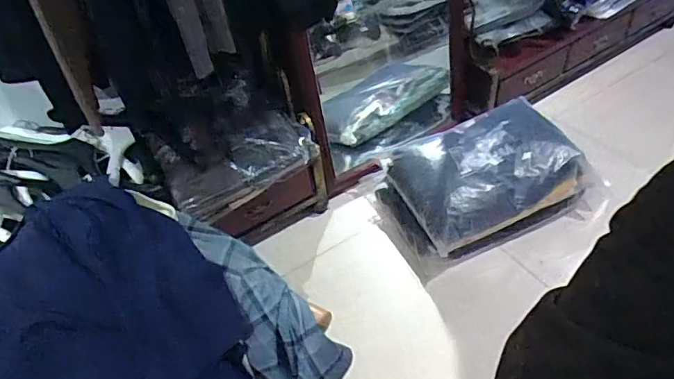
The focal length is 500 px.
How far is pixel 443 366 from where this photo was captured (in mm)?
1217

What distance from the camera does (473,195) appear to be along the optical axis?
53.28 inches

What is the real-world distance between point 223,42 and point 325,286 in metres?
0.727

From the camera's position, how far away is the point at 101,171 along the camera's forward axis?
1212 millimetres

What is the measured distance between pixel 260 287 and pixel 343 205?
1.063 meters

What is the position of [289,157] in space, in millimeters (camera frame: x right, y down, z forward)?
(-123, -84, 1299)

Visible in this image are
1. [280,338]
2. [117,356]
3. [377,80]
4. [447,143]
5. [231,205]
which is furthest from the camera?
[377,80]

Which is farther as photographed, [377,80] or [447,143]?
[377,80]

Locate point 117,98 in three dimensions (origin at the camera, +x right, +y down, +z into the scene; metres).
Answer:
(-0.541, -0.224, 1.238)

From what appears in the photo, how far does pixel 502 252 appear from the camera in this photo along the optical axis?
1414 mm

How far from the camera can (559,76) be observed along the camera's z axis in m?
1.785

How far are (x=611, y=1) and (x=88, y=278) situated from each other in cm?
189.9

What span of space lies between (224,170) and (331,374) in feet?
2.574

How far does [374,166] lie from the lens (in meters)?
1.620

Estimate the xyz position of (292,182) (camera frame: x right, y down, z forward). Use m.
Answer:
(-0.128, -0.019, 1.452)

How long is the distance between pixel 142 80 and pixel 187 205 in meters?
0.323

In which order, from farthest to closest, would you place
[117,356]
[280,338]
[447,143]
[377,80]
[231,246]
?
[377,80] > [447,143] > [231,246] > [280,338] > [117,356]

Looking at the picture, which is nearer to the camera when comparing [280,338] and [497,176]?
[280,338]

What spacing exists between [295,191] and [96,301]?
40.33 inches

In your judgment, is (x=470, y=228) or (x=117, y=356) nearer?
(x=117, y=356)

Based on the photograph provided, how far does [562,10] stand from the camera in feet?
5.497

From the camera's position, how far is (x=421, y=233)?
4.598 ft

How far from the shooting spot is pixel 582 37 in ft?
5.712
